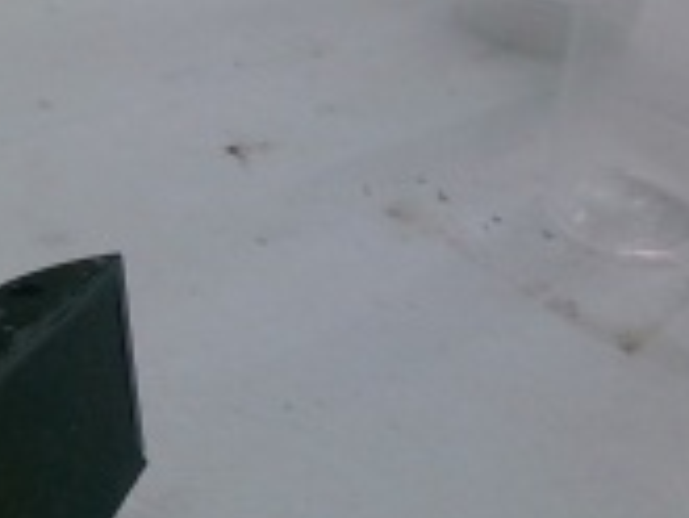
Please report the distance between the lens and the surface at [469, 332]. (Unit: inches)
Looking through the camera, the surface at [469, 332] is about 8.0 in away.

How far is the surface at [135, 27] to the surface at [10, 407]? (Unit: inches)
The actual distance between the surface at [135, 27] and the surface at [10, 407] is close to 10.4 in.

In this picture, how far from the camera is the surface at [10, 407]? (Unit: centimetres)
The camera is separated from the surface at [10, 407] by 7.8 cm.

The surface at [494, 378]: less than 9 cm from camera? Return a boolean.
false

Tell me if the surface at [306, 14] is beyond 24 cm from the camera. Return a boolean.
true

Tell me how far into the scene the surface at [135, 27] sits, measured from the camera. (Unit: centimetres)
From the viewpoint of this photo, the surface at [135, 27] is 32.2 cm away.

